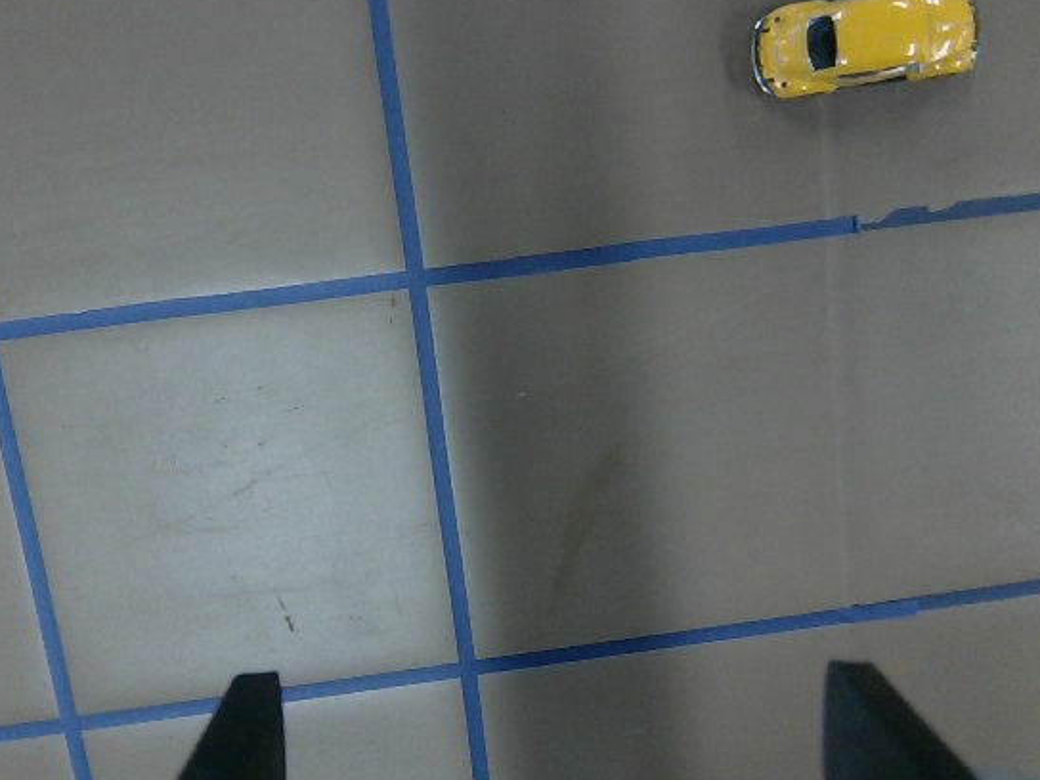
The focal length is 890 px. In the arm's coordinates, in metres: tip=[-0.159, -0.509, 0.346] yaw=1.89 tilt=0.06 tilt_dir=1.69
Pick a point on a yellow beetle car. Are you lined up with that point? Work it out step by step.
Yellow beetle car: pixel (813, 44)
Spot straight below the gripper: (464, 394)
Offset right in the picture ≈ 0.183 m
Offset up in the picture ≈ 0.185 m
Picture right, in the arm's axes = (cos(yaw), sin(yaw)) = (cos(1.89), sin(1.89)) = (-0.314, 0.949)
Picture up, in the arm's axes = (-sin(yaw), cos(yaw)) = (-0.949, -0.314)
Move = offset right × picture right + offset up × picture up = 0.183 × (-0.314, 0.949) + 0.185 × (-0.949, -0.314) = (-0.233, 0.116) m
New position = tip + move = (-0.159, -0.509) + (-0.233, 0.116) = (-0.392, -0.393) m
Length of the move = √((-0.233)² + 0.116²) = 0.260 m
Lined up (within 0.02 m)? 0.260 ≥ 0.02, so no
